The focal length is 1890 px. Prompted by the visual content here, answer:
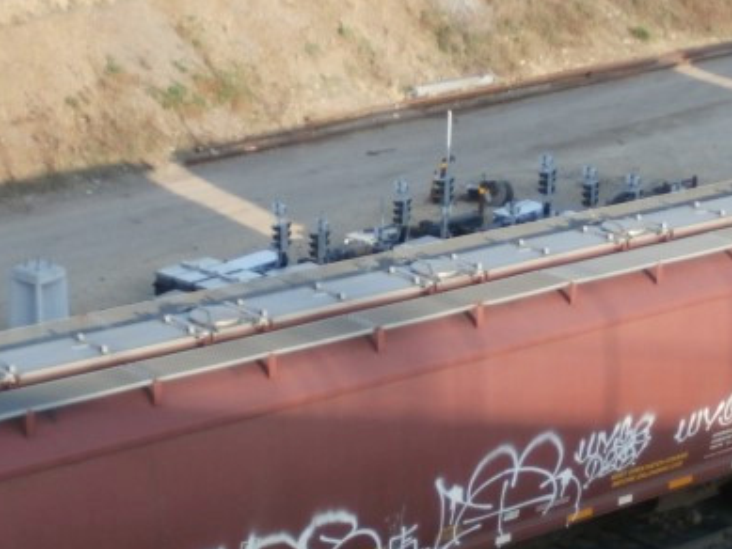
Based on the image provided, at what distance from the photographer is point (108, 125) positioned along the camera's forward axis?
3220 cm

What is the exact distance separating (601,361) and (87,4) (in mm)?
20084

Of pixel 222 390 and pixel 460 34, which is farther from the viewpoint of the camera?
pixel 460 34

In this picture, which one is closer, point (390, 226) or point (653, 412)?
point (653, 412)

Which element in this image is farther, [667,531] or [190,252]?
[190,252]

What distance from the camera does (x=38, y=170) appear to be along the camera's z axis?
3091 cm

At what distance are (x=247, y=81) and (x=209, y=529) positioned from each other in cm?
2113

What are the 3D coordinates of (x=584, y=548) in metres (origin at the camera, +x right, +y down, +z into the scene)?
(2.20, 2.75, 18.86)

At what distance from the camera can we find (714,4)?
42430mm

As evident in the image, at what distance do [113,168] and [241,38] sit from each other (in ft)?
16.8

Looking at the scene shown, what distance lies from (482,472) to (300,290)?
222 centimetres

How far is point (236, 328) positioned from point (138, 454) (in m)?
1.83

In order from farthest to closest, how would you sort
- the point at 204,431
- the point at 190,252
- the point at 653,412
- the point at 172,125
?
the point at 172,125, the point at 190,252, the point at 653,412, the point at 204,431

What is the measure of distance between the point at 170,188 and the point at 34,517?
17.7m

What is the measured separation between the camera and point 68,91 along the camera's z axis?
1279 inches

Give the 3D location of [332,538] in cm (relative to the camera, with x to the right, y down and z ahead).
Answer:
(-27, 214, 1523)

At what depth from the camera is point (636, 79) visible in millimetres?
37685

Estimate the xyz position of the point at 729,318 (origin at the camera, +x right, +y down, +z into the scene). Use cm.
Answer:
(339, 41, 1756)

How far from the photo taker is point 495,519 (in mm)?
16525

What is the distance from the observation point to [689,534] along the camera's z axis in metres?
19.2

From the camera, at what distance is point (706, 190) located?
19.9 meters

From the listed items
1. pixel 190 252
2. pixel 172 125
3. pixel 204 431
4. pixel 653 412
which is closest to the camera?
pixel 204 431

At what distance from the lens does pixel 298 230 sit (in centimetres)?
2855
